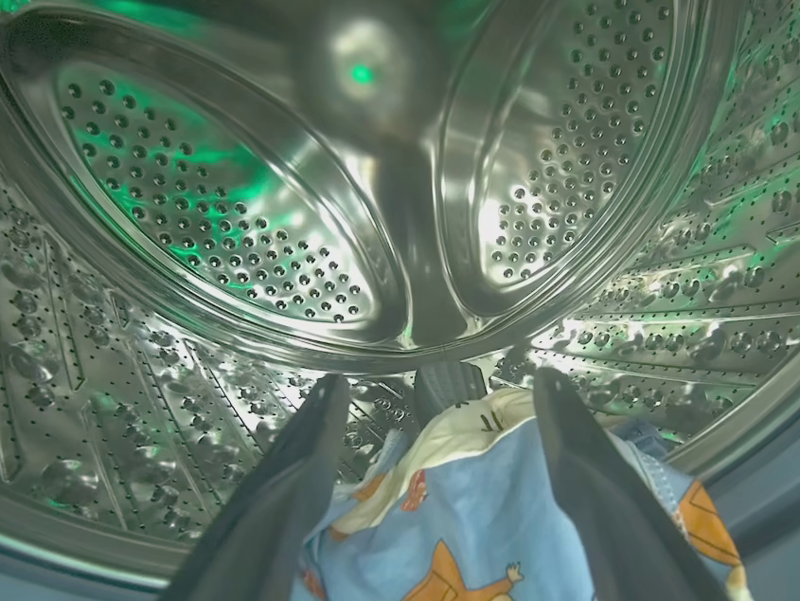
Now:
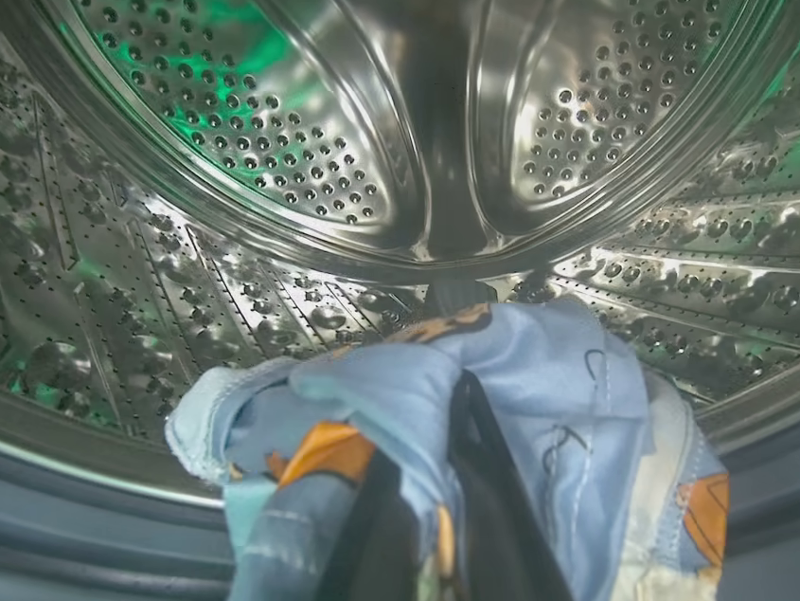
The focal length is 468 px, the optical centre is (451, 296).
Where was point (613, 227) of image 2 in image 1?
[580, 299]
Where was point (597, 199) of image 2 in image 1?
[562, 276]
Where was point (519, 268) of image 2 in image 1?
[499, 346]
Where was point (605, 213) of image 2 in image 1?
[571, 288]
